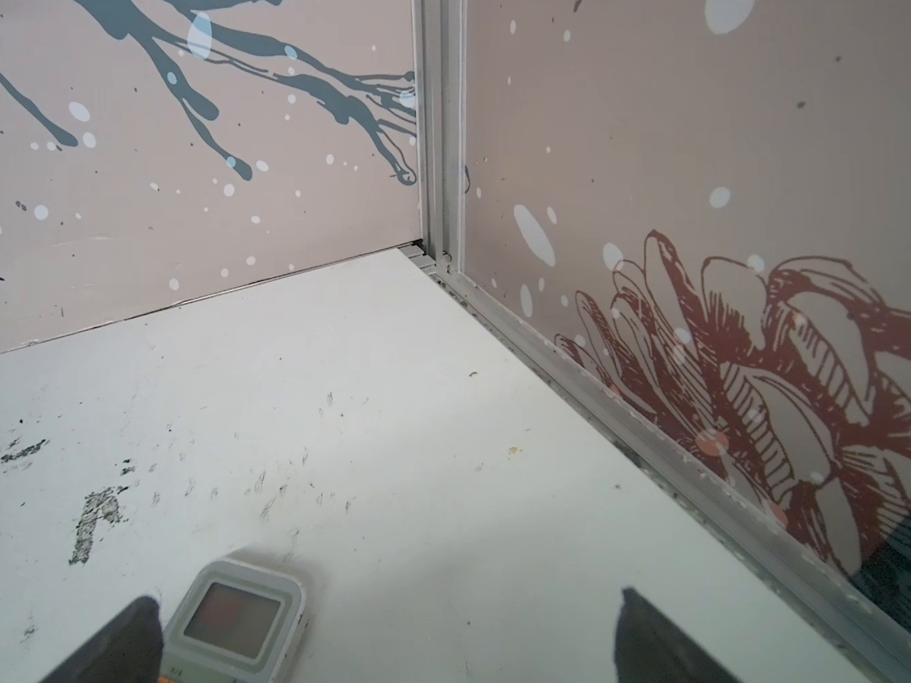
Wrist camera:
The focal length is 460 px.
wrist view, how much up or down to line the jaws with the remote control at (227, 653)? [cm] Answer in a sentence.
The end-effector-frame vertical offset from the gripper line to the remote control at (227, 653) comes out to 9.4 centimeters down.
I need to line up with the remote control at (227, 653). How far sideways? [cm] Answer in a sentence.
Relative to the jaws, the side-to-side position of the remote control at (227, 653) is 6.4 centimeters left.
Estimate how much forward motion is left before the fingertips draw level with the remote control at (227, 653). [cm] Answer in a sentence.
Moving straight along its axis, the tool tip reaches the level of the remote control at (227, 653) after 5.2 centimeters.
